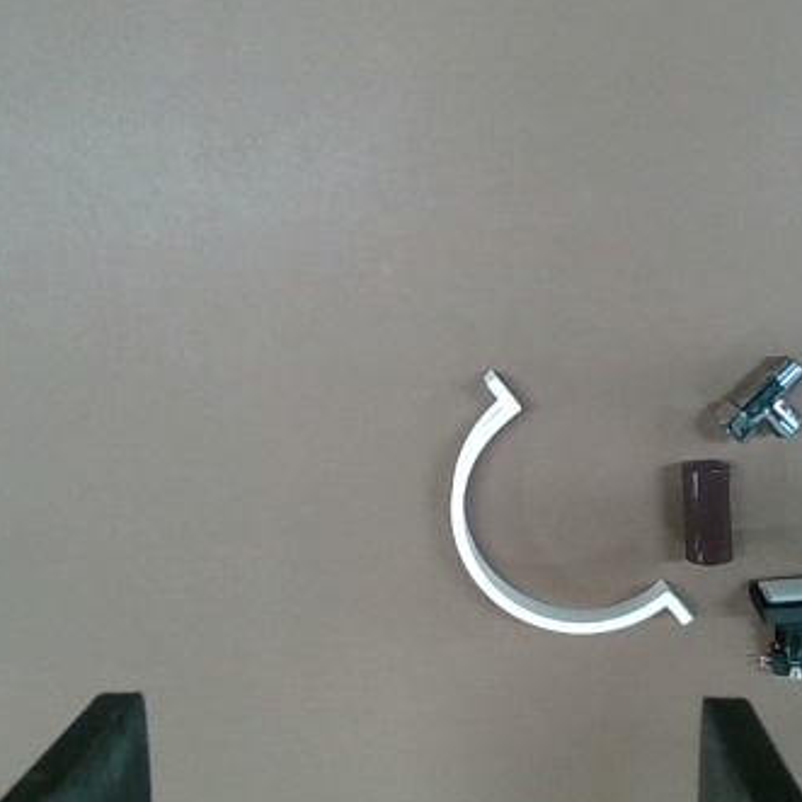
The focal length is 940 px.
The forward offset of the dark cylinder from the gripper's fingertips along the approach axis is 40.7 centimeters.
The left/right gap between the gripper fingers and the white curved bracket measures 6.7 centimeters to the right.
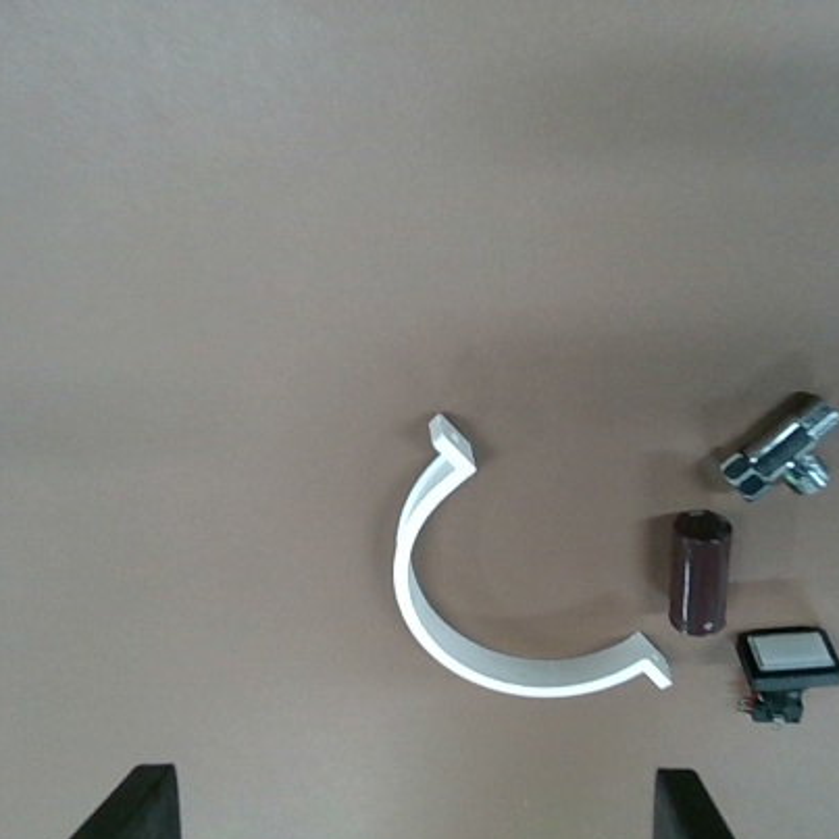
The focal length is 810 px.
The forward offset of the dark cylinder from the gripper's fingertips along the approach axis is 24.2 centimeters.
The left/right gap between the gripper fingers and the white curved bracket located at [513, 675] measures 3.6 centimeters to the right.
